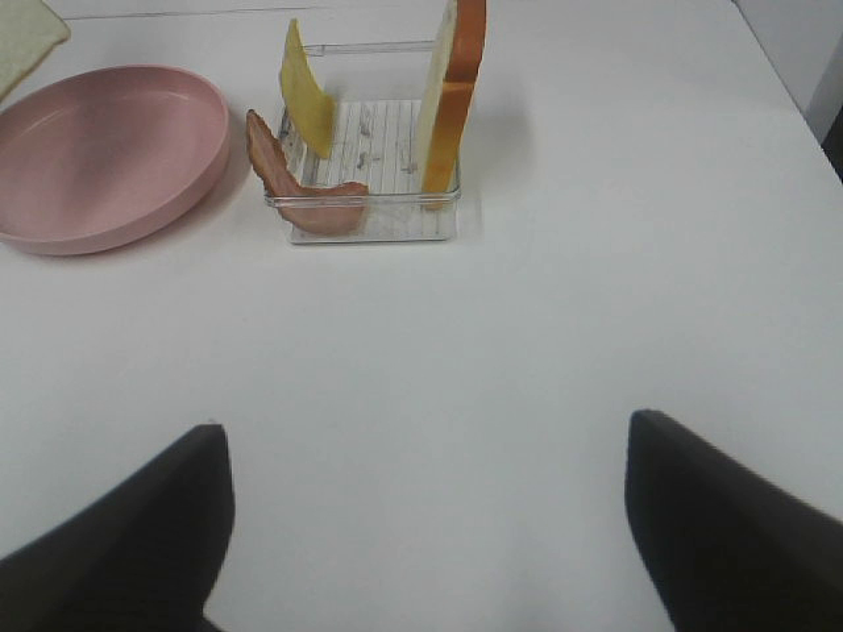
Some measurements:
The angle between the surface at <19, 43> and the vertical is 54°.
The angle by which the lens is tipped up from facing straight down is 37°.
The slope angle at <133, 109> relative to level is 12°.
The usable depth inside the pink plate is 1.0 in.
